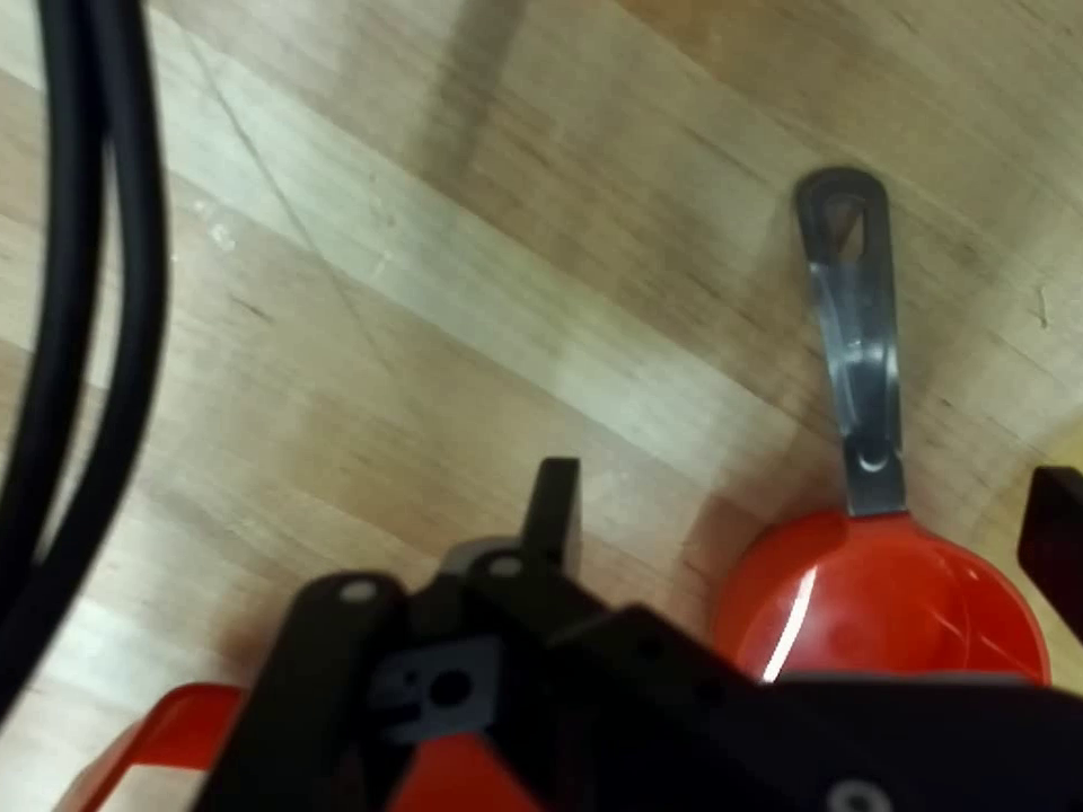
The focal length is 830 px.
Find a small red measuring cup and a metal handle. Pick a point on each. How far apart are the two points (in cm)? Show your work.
Small red measuring cup: pixel (853, 593), depth ≈ 21.2 cm
Metal handle: pixel (838, 195), depth ≈ 18.2 cm
Offset across the image ≈ 9.5 cm
Depth offset = 21.2 - 18.2 = 3.0 cm
Total distance = sqrt(offset across the image^2 + depth offset^2) = sqrt(9.5^2 + 3.0^2) = 10.0 cm
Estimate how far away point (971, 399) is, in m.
0.207
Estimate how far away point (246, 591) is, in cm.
20.5
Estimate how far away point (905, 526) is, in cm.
18.0
